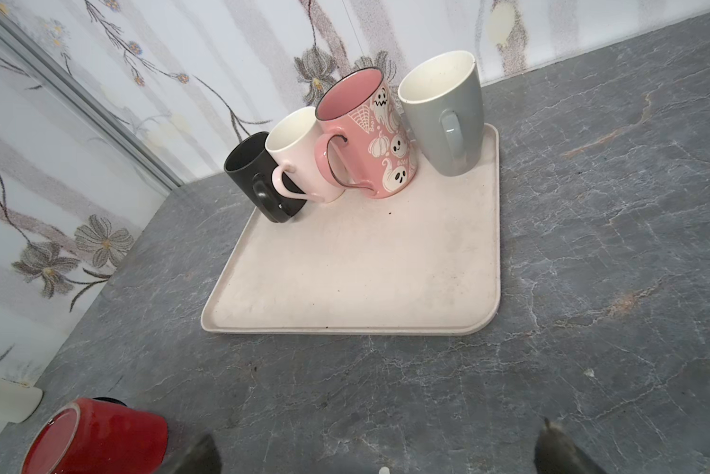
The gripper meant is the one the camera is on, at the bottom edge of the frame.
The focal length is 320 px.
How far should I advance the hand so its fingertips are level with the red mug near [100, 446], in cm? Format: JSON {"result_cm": 13.9}
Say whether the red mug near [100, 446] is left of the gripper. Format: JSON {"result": true}
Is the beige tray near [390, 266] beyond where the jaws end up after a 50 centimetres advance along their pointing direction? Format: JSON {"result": false}
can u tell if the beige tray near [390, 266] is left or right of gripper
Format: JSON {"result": "right"}
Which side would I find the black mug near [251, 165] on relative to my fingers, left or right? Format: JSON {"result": "left"}
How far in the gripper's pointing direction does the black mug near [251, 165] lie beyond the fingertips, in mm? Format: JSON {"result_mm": 375}
